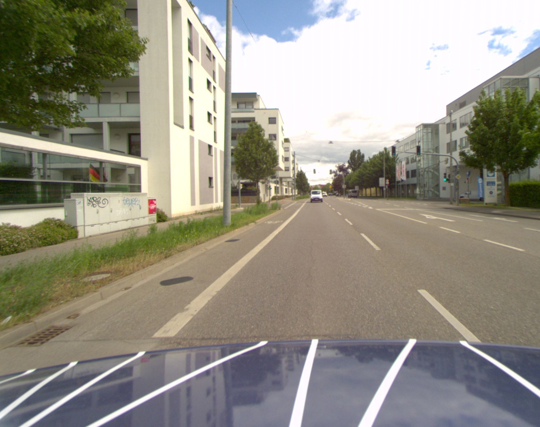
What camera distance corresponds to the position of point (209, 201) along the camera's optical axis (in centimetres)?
2589

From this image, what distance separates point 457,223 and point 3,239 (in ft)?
51.9

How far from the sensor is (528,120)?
18050 millimetres

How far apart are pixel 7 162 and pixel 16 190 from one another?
12.2 metres

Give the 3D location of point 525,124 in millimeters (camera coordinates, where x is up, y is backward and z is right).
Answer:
(6358, -17735, 18428)

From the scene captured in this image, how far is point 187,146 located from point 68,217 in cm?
1124

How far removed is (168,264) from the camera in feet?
23.5

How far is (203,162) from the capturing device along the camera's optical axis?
24.5 m

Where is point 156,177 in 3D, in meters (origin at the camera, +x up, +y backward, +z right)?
(2.29, -19.32, -6.86)

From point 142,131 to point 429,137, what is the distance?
49328 millimetres

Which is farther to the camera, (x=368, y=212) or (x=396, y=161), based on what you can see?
(x=396, y=161)

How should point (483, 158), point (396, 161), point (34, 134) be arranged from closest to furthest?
point (34, 134), point (483, 158), point (396, 161)

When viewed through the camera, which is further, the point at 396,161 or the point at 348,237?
the point at 396,161

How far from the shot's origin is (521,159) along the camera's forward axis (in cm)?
1797

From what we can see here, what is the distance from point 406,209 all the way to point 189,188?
53.3 ft

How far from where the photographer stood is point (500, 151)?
19.2 m

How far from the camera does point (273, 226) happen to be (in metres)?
15.1

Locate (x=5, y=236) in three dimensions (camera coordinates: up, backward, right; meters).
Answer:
(-0.60, -9.43, -7.20)

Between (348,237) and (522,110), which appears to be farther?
(522,110)

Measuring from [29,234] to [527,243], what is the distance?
14904 millimetres

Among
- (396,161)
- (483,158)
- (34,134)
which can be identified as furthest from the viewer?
(396,161)

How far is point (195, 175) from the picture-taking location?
2291cm

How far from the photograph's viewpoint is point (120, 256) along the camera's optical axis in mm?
7767
